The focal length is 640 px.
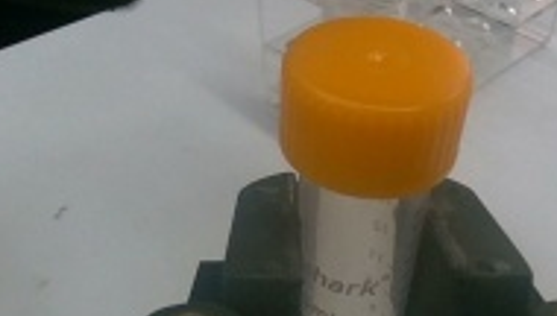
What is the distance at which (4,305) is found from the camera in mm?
248

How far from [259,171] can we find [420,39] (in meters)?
0.24

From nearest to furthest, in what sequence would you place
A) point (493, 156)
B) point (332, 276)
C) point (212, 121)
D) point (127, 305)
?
point (332, 276)
point (127, 305)
point (493, 156)
point (212, 121)

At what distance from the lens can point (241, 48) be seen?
1.270 feet

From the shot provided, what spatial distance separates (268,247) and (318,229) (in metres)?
0.01

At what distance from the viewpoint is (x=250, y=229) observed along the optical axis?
0.275ft

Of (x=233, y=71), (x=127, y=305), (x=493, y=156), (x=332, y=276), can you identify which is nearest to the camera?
(x=332, y=276)

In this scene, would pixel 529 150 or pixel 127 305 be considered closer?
pixel 127 305

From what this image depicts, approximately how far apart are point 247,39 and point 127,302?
0.20 metres

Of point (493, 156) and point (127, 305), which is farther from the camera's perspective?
point (493, 156)

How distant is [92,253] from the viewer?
26.7 centimetres

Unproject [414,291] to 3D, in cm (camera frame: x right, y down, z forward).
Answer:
(1.9, 1.9, 8.7)

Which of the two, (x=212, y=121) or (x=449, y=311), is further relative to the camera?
(x=212, y=121)

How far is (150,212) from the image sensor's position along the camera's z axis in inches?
11.18

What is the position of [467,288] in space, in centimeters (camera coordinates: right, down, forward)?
(2.2, 1.5, 7.3)

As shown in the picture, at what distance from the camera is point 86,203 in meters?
0.29

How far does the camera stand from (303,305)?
0.08m

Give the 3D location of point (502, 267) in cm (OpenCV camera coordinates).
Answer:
(2.7, 1.3, 7.4)

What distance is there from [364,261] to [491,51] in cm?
30.9

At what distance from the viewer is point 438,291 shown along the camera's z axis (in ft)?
0.26

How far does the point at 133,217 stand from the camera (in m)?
0.28

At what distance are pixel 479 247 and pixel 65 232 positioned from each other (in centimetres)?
23.2
